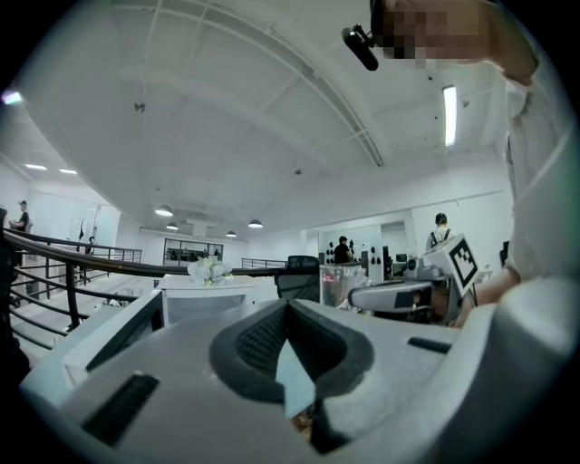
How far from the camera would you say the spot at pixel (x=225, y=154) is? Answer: 293.2 cm
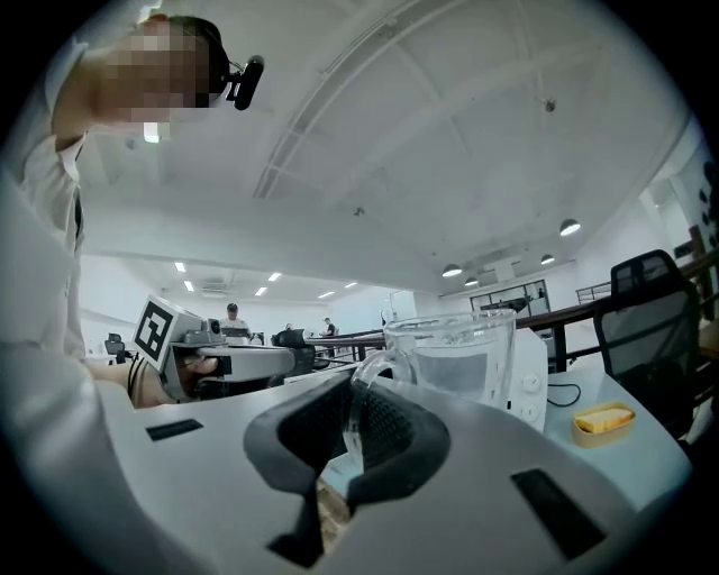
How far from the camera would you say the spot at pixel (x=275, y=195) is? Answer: 257.2 cm
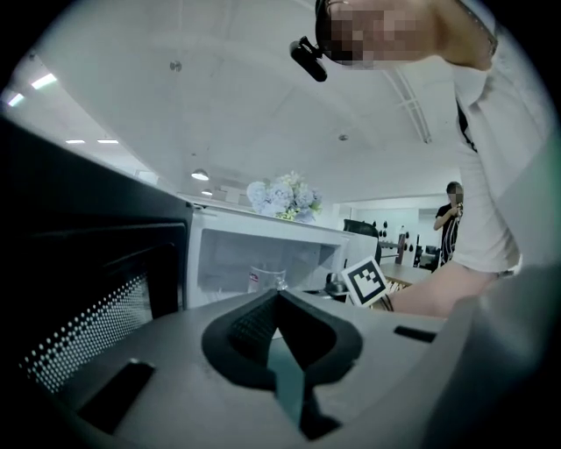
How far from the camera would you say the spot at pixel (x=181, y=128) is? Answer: 258.1 cm
